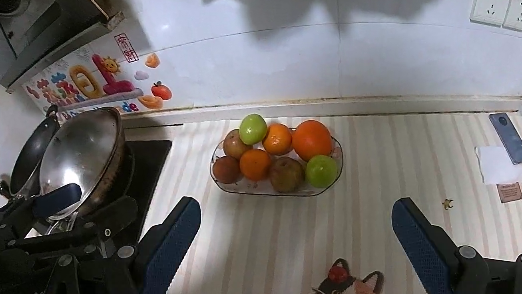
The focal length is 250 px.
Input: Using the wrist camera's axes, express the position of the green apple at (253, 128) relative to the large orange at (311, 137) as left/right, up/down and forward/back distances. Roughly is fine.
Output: Left: 110 mm; up: 17 mm; forward: 9 mm.
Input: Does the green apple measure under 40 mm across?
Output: No.
